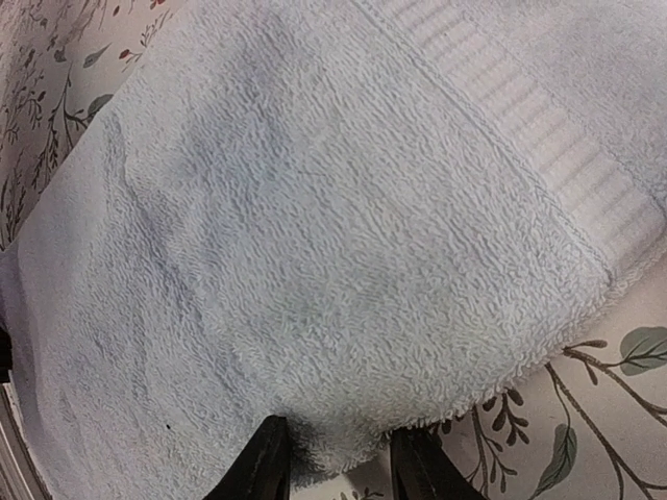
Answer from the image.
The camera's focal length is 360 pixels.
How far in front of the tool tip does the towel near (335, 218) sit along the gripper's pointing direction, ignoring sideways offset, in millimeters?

23mm.

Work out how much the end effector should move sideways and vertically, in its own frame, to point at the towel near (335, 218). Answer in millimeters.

1mm to the left, then 55mm up.

